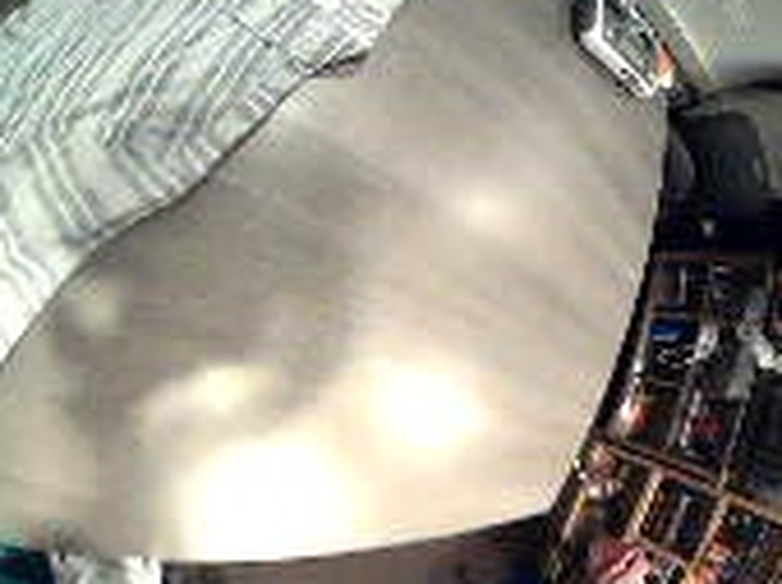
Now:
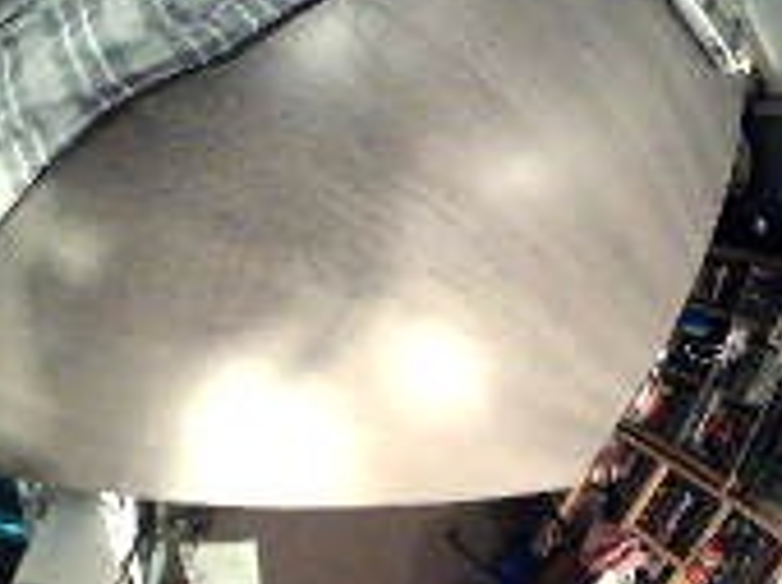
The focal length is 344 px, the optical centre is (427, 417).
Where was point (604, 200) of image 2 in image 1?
[528, 257]
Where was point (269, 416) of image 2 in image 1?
[264, 484]
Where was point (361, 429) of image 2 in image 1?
[341, 487]
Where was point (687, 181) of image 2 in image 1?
[612, 215]
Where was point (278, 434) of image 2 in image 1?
[273, 498]
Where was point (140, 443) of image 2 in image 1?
[162, 516]
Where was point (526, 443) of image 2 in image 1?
[495, 476]
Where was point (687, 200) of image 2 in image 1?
[614, 232]
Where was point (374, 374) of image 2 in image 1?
[346, 441]
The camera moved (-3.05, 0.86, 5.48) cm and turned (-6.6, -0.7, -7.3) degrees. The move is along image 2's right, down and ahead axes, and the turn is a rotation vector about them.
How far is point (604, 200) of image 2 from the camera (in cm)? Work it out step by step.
Match in image 1: (528, 257)
Lens distortion: too large to triangulate
Estimated depth ≈ 27.5 cm
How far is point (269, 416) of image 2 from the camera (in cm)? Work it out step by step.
Match in image 1: (264, 484)
Lens distortion: too large to triangulate
Estimated depth ≈ 22.8 cm
